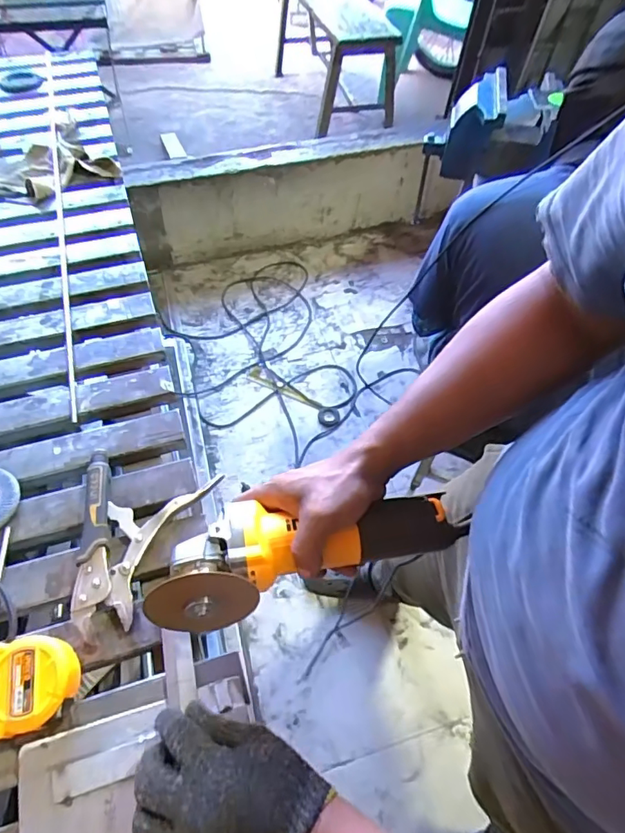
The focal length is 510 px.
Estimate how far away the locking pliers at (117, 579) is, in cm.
56.1
